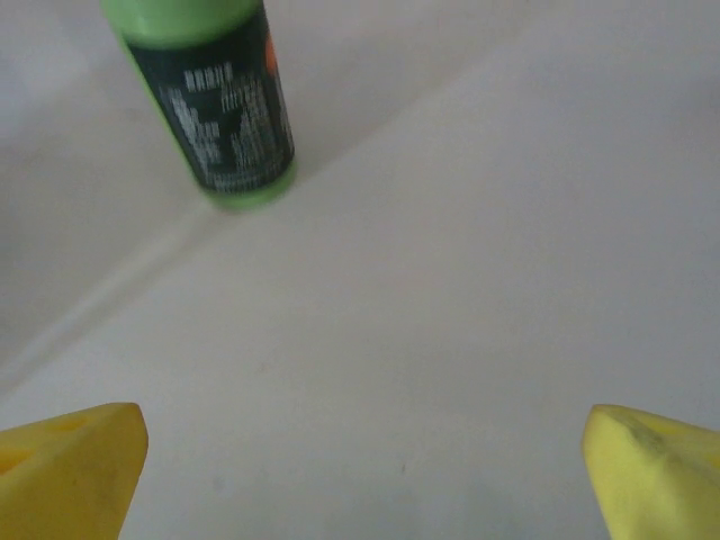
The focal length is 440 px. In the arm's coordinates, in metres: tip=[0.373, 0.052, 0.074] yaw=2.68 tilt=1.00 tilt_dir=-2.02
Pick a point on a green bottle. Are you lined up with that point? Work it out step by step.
Green bottle: pixel (219, 101)
Where the gripper would land if lowered vertically: (365, 464)
Offset right in the picture ≈ -0.049 m
Offset up in the picture ≈ 0.106 m
Picture right, in the arm's axes = (cos(yaw), sin(yaw)) = (cos(2.68), sin(2.68)) = (-0.895, 0.445)
Picture up, in the arm's axes = (-sin(yaw), cos(yaw)) = (-0.445, -0.895)
Move = offset right · picture right + offset up · picture up = -0.049 · (-0.895, 0.445) + 0.106 · (-0.445, -0.895) = (-0.003, -0.117) m
Target = tip + move = (0.373, 0.052) + (-0.003, -0.117) = (0.370, -0.065) m
Distance to move = √((-0.003)² + (-0.117)²) = 0.117 m
Lined up (within 0.02 m)? 0.117 ≥ 0.02, so no
